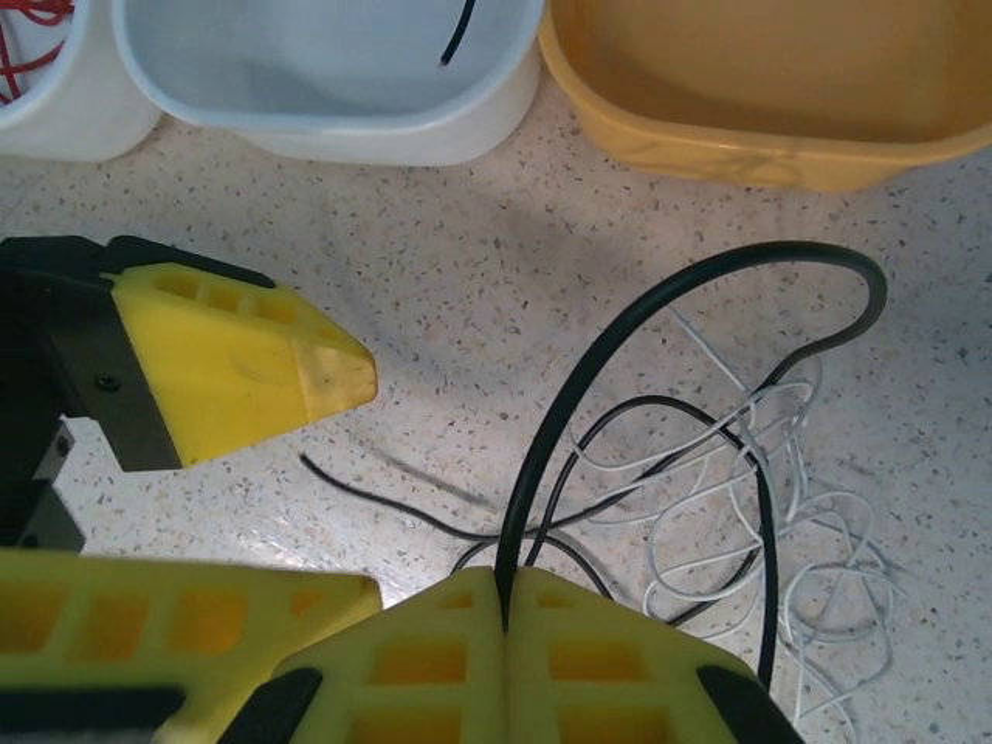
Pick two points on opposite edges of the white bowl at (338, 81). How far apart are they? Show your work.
Physical size ≈ 14.6 cm
Opposite edges: (138, 82), (537, 82)
Size in the image = 537 - 138 = 399 px
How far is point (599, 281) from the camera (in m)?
0.255
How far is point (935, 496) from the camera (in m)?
0.233
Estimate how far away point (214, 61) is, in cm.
25.9
